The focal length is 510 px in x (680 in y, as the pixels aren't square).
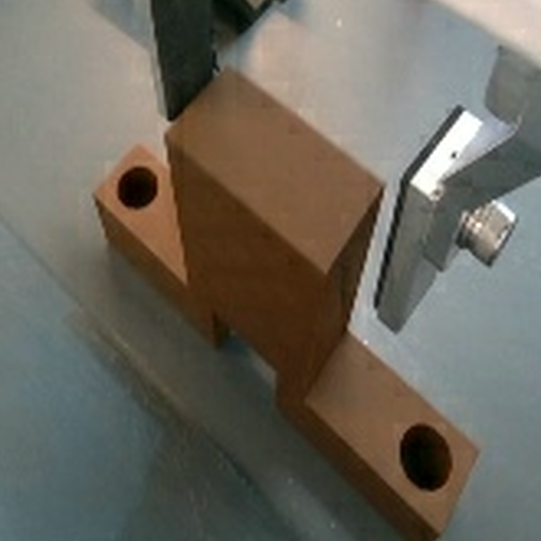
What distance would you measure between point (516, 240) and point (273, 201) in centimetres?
17.3

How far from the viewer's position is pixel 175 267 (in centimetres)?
21.8

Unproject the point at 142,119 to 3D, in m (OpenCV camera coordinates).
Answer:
(-0.073, -0.064, 0.290)

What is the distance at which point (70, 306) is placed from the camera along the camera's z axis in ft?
0.74

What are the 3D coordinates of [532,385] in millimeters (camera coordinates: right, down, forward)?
(119, 39, 233)

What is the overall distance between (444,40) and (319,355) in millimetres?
211

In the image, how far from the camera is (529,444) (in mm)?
222

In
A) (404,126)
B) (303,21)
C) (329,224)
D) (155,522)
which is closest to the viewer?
(329,224)

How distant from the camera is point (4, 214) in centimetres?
26.1

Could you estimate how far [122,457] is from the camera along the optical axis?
0.586ft

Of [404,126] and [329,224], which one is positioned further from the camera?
[404,126]

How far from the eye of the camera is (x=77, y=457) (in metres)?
0.17

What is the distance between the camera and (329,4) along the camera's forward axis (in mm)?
334

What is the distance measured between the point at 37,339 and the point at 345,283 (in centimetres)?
12.4

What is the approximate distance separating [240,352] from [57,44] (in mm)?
194

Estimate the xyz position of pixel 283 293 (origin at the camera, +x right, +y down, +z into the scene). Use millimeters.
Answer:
(4, 5, 158)

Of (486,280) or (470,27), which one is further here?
(470,27)

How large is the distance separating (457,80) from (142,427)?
0.778 ft

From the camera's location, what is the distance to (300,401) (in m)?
0.20

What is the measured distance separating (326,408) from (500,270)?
0.12 meters

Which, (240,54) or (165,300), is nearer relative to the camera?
(165,300)

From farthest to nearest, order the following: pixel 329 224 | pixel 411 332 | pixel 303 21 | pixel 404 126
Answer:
1. pixel 303 21
2. pixel 404 126
3. pixel 411 332
4. pixel 329 224

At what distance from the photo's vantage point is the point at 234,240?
0.16 metres
